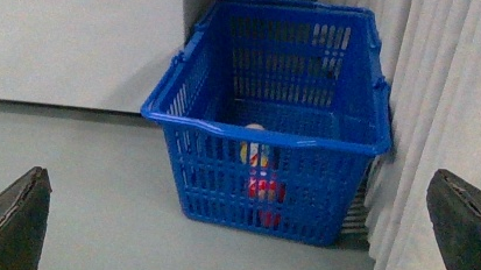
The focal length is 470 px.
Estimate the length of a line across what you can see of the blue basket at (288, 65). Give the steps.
True size ≈ 33.3 cm
Opposite edges: (148, 99), (389, 134)
Apparent size = √((389 − 148)² + (134 − 99)²) = 244 px
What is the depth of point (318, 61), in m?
0.982
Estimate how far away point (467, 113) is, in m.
0.459
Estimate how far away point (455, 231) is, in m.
0.091
